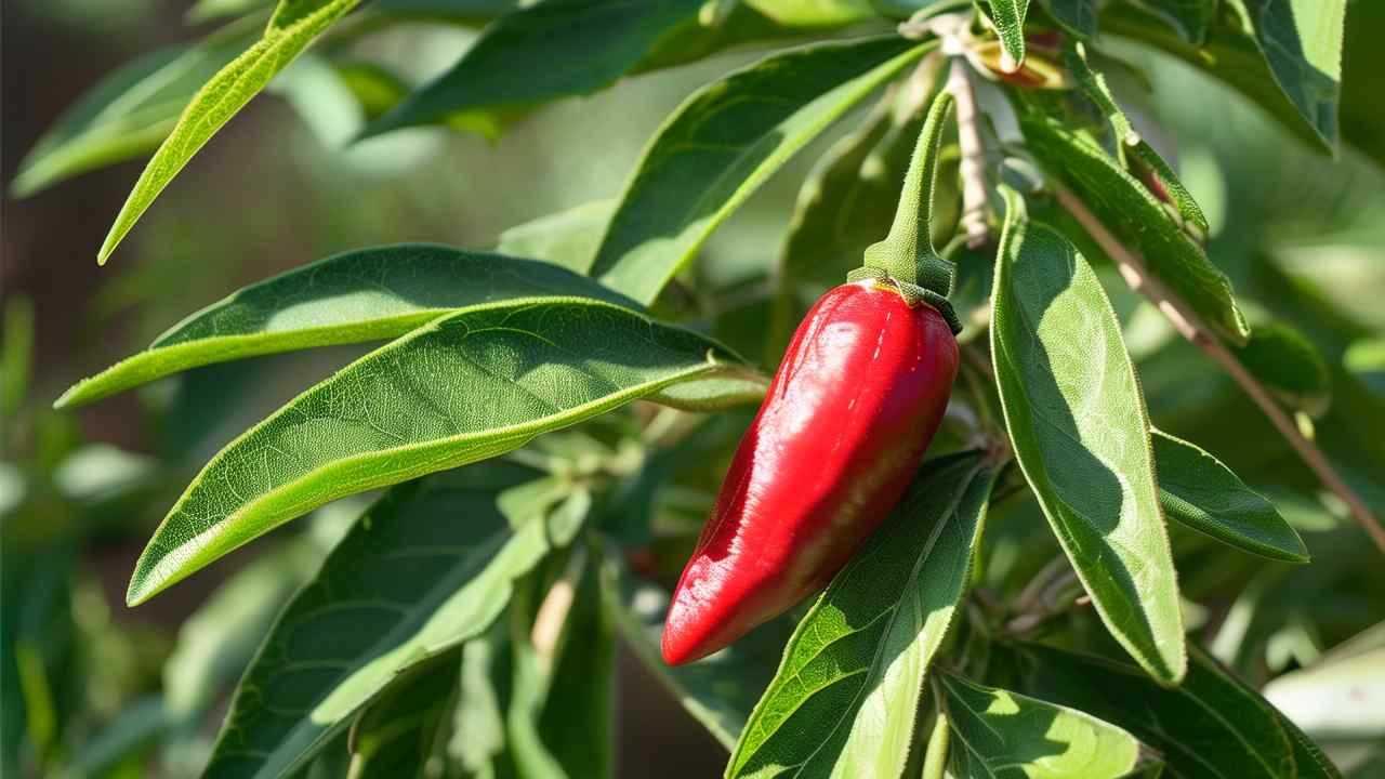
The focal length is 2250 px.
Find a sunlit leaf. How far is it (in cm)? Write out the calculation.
Position in the image: (423, 414)
Endpoints: (136, 565), (688, 331)
Size in pixels = sqrt((688 - 136)^2 + (565 - 331)^2) = 600 px
Actual size ≈ 8.5 cm
Distance from the camera = focal length * actual size / size in pixels = 2250 * 8.5 / 600 = 31.9 cm
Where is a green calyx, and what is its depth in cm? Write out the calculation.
Position in the image: (913, 230)
Endpoints: (910, 302), (938, 94)
Size in pixels = sqrt((938 - 910)^2 + (302 - 94)^2) = 210 px
Actual size ≈ 3.1 cm
Distance from the camera = focal length * actual size / size in pixels = 2250 * 3.1 / 210 = 33.2 cm
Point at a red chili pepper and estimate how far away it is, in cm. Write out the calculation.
Position in the image: (816, 463)
Endpoints: (681, 663), (919, 305)
Size in pixels = sqrt((919 - 681)^2 + (663 - 305)^2) = 430 px
Actual size ≈ 6.3 cm
Distance from the camera = focal length * actual size / size in pixels = 2250 * 6.3 / 430 = 33.0 cm
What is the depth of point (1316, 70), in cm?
36.0
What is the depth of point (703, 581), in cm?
33.8
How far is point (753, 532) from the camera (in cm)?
33.1
